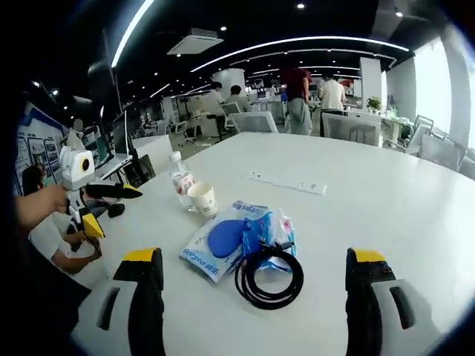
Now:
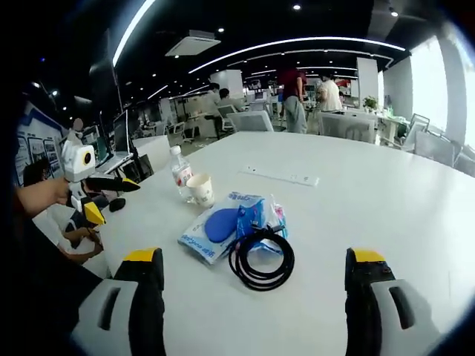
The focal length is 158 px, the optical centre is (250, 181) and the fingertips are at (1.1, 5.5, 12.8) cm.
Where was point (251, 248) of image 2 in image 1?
[258, 267]
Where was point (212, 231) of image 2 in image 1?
[216, 244]
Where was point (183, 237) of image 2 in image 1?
[185, 252]
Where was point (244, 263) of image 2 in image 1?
[251, 283]
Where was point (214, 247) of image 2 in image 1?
[218, 263]
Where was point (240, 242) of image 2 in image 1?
[246, 259]
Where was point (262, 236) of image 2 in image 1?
[270, 254]
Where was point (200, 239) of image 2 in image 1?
[202, 253]
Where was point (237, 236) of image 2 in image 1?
[242, 250]
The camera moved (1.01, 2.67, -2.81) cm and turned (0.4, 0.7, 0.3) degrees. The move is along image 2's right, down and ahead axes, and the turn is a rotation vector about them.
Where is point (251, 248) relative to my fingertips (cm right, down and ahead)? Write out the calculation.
Match in image 1: (258, 267)
Lens distortion: too large to triangulate
Estimated depth ≈ 26.6 cm
Right of the camera ≈ 0.0 cm
Down from the camera ≈ 12.0 cm
Offset = (right, down, depth) − fingertips = (0.0, 12.0, 26.6) − (1.1, 5.5, 12.8) = (-1.1, 6.5, 13.8) cm
Between the fingers? no
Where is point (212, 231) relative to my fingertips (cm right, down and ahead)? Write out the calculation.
Match in image 1: (216, 244)
Lens distortion: too large to triangulate
Estimated depth ≈ 34.5 cm
Right of the camera ≈ -8.9 cm
Down from the camera ≈ 11.5 cm
Offset = (right, down, depth) − fingertips = (-8.9, 11.5, 34.5) − (1.1, 5.5, 12.8) = (-10.0, 6.0, 21.7) cm
Between the fingers? no
